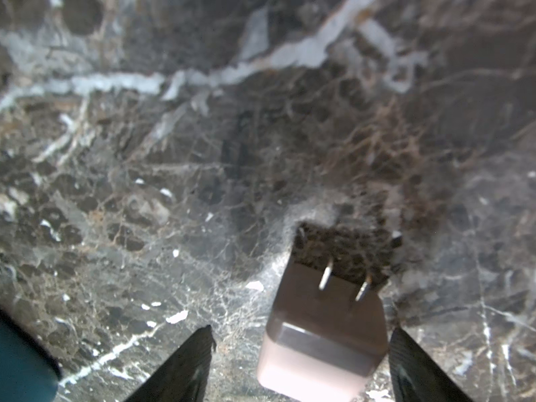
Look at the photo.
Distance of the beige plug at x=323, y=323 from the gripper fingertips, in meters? 0.024
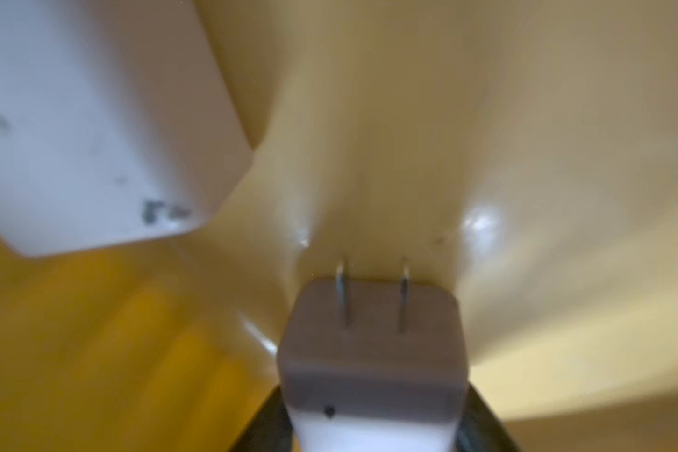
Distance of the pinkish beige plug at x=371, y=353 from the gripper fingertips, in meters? 0.031
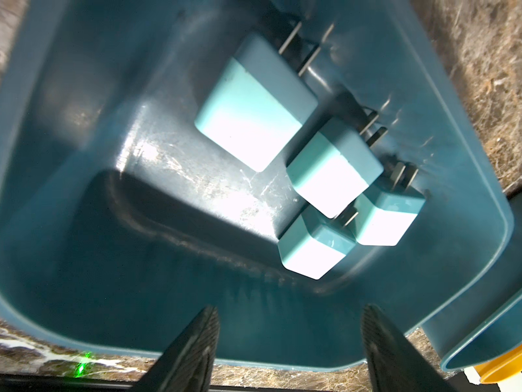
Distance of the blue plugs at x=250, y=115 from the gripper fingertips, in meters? 0.084
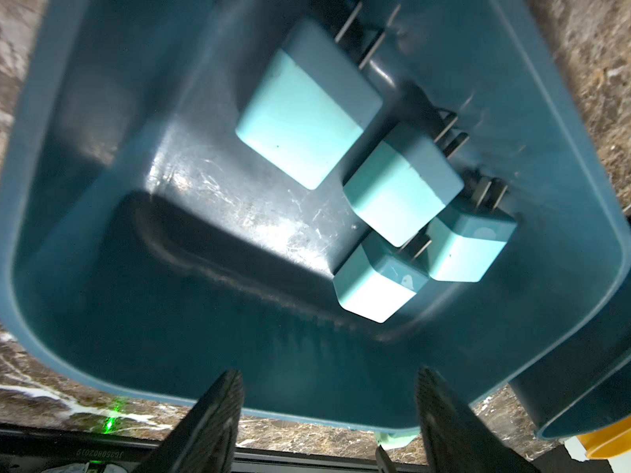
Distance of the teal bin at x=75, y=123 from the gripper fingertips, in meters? 0.101
